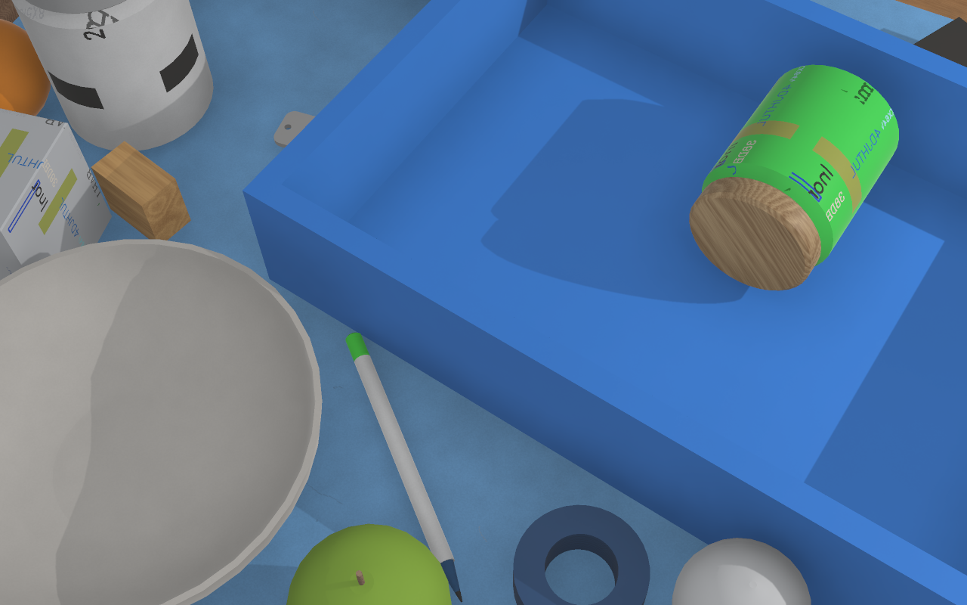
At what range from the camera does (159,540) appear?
53.6cm

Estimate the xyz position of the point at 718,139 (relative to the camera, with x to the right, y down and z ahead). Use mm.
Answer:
(131, -91, 659)

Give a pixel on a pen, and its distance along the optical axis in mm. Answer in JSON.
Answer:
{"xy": [403, 459], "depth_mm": 552}

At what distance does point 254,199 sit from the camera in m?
0.553

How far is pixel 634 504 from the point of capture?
0.547m

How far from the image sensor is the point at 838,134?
57.0 cm

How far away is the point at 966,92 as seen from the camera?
0.583m

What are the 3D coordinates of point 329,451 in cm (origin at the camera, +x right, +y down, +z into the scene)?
(-7.4, 7.1, 56.4)

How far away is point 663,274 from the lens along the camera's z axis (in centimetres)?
61.1

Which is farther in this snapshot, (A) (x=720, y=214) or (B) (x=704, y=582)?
(A) (x=720, y=214)

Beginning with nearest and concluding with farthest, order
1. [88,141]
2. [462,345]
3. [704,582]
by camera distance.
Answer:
[704,582] < [462,345] < [88,141]

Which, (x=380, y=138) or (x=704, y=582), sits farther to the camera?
(x=380, y=138)

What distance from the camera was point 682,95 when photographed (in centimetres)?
67.7

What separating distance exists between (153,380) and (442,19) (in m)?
0.235

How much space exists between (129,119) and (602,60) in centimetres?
27.0

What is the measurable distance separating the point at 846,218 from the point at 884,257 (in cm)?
5.5

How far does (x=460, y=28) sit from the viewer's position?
63.5cm

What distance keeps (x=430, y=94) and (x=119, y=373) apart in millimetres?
219
